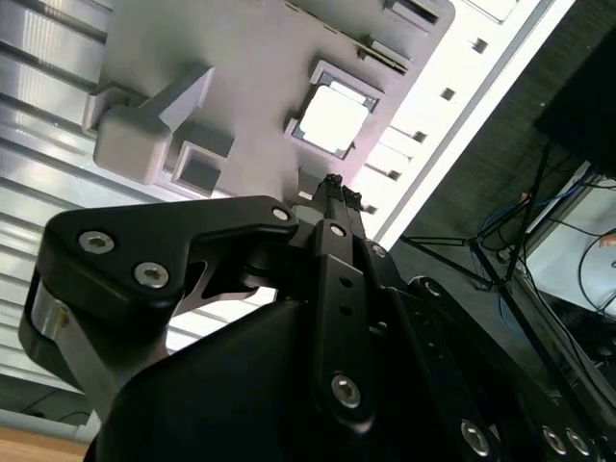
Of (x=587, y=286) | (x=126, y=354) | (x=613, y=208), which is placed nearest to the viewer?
(x=126, y=354)

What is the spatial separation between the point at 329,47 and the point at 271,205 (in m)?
0.21

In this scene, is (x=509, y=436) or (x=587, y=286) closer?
(x=509, y=436)

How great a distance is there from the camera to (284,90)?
0.30 m

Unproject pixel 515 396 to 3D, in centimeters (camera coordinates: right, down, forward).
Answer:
(4.8, 3.9, 8.7)

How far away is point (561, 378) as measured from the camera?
0.82 meters

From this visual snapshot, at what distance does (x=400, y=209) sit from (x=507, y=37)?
0.528ft

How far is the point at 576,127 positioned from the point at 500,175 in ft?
0.86

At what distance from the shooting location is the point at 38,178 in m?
0.34

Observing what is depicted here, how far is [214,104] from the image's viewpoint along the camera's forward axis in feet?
0.99

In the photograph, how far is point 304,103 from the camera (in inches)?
11.87

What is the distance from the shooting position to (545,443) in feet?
0.25

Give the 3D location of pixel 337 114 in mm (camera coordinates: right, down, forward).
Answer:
(24, -88, 291)

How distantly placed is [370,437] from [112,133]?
16.4 centimetres

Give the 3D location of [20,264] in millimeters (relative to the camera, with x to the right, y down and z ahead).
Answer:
(-297, 36, 392)

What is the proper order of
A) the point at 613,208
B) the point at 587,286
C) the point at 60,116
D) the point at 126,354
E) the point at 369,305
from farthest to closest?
1. the point at 587,286
2. the point at 613,208
3. the point at 60,116
4. the point at 369,305
5. the point at 126,354

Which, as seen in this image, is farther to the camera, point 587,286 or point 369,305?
point 587,286

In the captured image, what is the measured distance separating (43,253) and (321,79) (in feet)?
0.81

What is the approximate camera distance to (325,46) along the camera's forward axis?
27.8 cm

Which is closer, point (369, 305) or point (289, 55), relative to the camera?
point (369, 305)

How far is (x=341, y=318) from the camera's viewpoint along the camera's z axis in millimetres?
81

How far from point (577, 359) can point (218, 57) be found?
3.847 feet

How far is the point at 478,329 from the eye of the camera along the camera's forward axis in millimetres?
109
